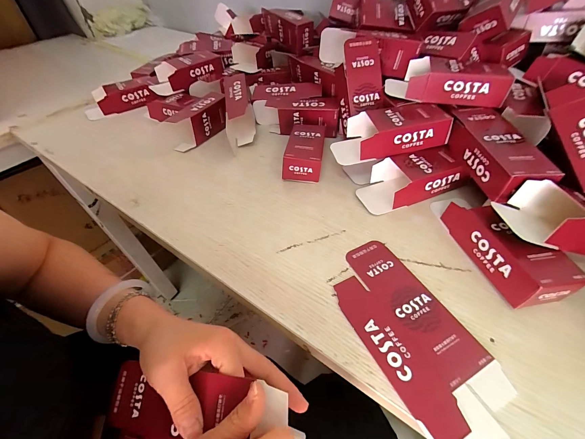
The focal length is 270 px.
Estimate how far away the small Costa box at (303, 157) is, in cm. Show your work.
Endpoints: (303, 124), (303, 182)
True size ≈ 9.3 cm
Size in pixels = 182 - 124 = 58 px
Depth = focal length · true size / size in pixels = 270 · 9.3 / 58 = 43.3 cm
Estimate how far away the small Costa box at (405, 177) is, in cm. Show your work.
Endpoints: (357, 197), (460, 163)
True size ≈ 15.5 cm
Size in pixels = √((460 - 357)² + (197 - 163)²) = 108 px
Depth = focal length · true size / size in pixels = 270 · 15.5 / 108 = 38.8 cm
